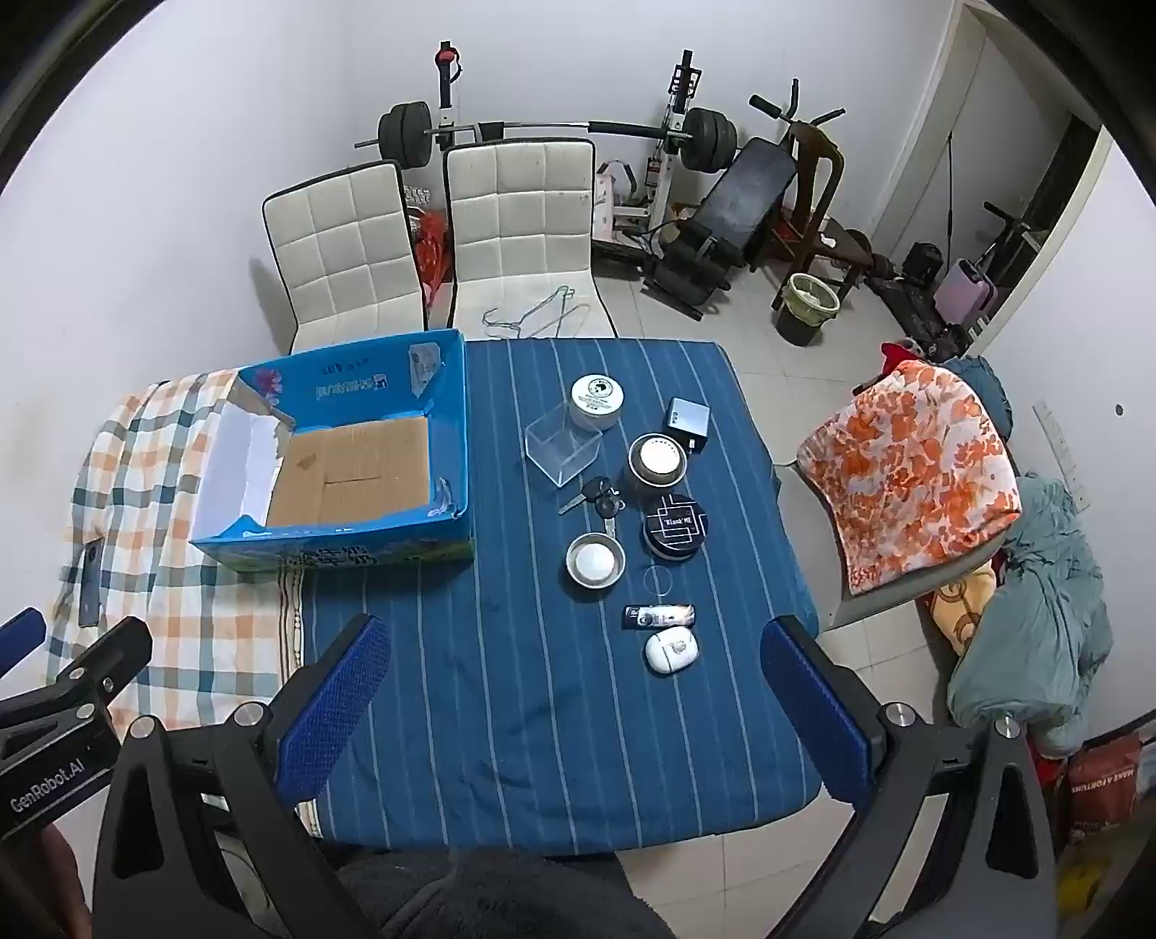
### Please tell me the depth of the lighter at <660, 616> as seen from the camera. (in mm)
Its depth is about 452mm.

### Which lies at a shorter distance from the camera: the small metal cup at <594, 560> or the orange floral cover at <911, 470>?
Closer: the small metal cup

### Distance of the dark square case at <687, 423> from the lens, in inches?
Depth: 21.6in.

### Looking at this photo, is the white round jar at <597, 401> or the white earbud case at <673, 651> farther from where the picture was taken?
The farther one is the white round jar.

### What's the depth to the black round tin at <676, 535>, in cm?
It's about 47.9cm away.

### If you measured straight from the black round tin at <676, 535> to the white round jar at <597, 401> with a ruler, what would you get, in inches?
Around 7.5in.

